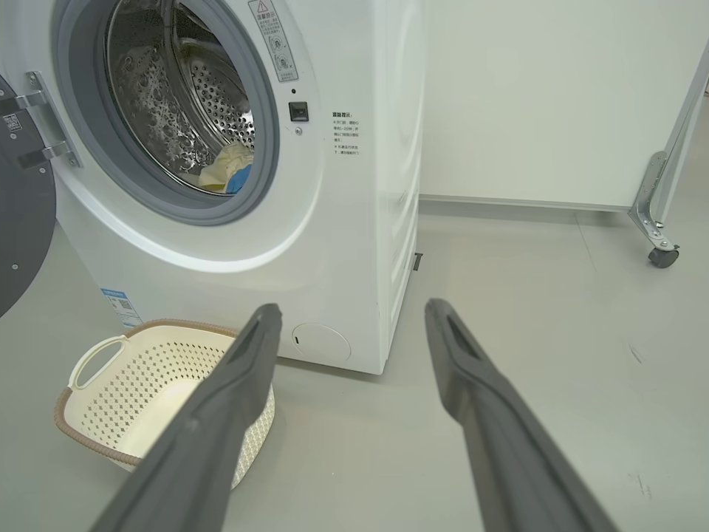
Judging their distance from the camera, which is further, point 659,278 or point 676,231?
point 676,231

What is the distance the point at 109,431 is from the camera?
0.579 metres

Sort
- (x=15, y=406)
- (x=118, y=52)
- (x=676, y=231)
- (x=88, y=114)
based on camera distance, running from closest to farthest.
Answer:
(x=88, y=114) → (x=118, y=52) → (x=15, y=406) → (x=676, y=231)

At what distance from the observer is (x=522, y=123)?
924 millimetres

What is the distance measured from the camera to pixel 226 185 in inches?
25.62

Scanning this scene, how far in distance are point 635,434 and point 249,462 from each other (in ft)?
1.930

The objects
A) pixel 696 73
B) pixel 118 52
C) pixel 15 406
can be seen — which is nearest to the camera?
pixel 118 52

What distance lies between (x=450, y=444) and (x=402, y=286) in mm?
324

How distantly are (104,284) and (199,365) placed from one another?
25.5 centimetres

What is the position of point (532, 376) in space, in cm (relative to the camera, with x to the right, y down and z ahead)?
(31.9, 19.8, 65.5)

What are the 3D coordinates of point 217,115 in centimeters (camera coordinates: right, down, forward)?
(-28.5, -31.3, 75.7)

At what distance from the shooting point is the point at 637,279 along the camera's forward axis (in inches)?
33.43

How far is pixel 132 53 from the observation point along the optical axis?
641 millimetres

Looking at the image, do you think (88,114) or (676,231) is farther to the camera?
(676,231)

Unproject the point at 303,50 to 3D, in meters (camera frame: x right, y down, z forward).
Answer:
(-0.052, -0.221, 0.372)

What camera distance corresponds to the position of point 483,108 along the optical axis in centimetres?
92.2

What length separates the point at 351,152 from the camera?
409mm

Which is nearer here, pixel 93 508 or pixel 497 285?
pixel 93 508

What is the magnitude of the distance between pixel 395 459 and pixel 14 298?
611 mm

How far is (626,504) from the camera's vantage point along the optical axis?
1.569 feet

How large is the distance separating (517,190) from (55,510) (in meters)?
1.181

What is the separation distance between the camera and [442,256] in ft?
3.210

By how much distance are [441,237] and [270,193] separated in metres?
0.660
